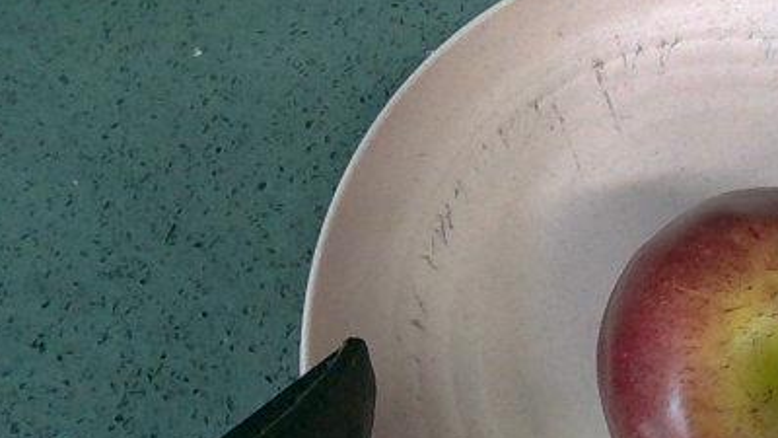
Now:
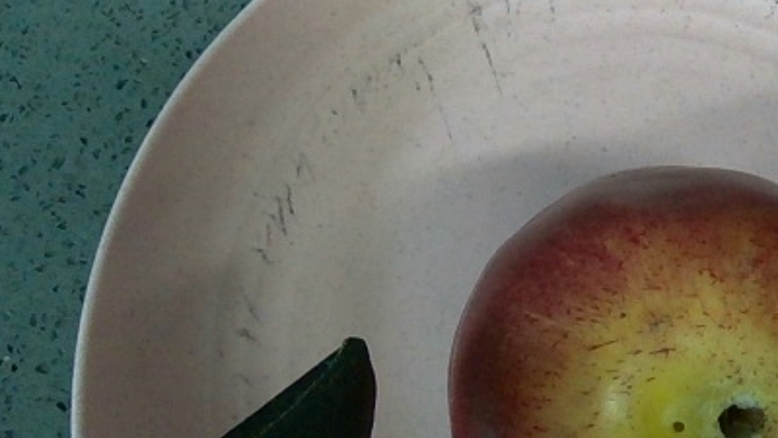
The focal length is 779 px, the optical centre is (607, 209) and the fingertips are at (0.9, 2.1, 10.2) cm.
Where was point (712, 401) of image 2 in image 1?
out of view
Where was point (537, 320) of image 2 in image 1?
[685, 291]
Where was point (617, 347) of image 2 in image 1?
[746, 310]
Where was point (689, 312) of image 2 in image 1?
out of view
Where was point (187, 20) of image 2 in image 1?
[360, 72]
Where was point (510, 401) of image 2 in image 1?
[665, 350]
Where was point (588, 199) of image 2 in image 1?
[712, 209]
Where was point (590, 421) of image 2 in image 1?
[726, 363]
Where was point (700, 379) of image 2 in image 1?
out of view
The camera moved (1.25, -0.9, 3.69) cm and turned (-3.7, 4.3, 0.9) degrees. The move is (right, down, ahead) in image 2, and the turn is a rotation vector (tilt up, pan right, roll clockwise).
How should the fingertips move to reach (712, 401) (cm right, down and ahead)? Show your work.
In image 1: out of view, so can't triangulate
Depth by eye: about 9.7 cm
Right of the camera = (x - centre x) * depth / focal length = (712 - 607) * 9.7 / 779 = 1.3 cm
Down from the camera = (y - centre y) * depth / focal length = (401 - 209) * 9.7 / 779 = 2.4 cm
Offset = (right, down, depth) - fingertips = (1.3, 2.4, 9.7) - (0.9, 2.1, 10.2) = (0.4, 0.3, -0.5) cm
If I closed now, would that point be between the fingertips? yes
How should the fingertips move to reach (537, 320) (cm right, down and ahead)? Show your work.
In image 1: (685, 291)
Lens distortion: small
With the camera's turn undone = (685, 291) rotated by (3.7, -4.3, -0.9) degrees = (627, 239)
Parallax in x = 627 - 537 = 90 px
Pixels from centre = 627 - 607 = 20 px
Depth = (focal length * move right - pixels from centre * move ahead) / parallax = (779 * 1.25 - 20 * 3.69) / 90 = (973.75 - 73.8) / 90 = 899.95 / 90 = 10.0 cm
Right of the camera = (x - centre x) * depth / focal length = (537 - 607) * 10.0 / 779 = -0.9 cm
Down from the camera = (y - centre y) * depth / focal length = (320 - 209) * 10.0 / 779 = 1.4 cm
Offset = (right, down, depth) - fingertips = (-0.9, 1.4, 10.0) - (0.9, 2.1, 10.2) = (-1.8, -0.7, -0.2) cm
If I closed now, would that point be between the fingertips? yes
